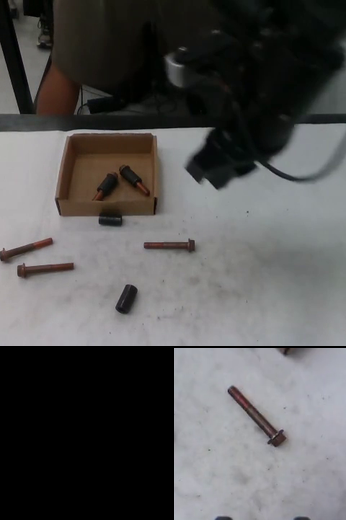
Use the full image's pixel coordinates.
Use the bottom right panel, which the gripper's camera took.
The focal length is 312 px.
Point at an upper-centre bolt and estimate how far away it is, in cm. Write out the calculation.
Position in the image: (256, 416)
Edges: (229, 394), (282, 443)
Apparent size = sqrt((282 - 229)^2 + (443 - 394)^2) = 72 px
Physical size ≈ 7.0 cm
Distance from the camera = focal length * physical size / apparent size = 312 * 7.0 / 72 = 30.3 cm
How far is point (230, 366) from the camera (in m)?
0.306
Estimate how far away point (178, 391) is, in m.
0.306
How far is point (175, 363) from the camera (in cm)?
30.6
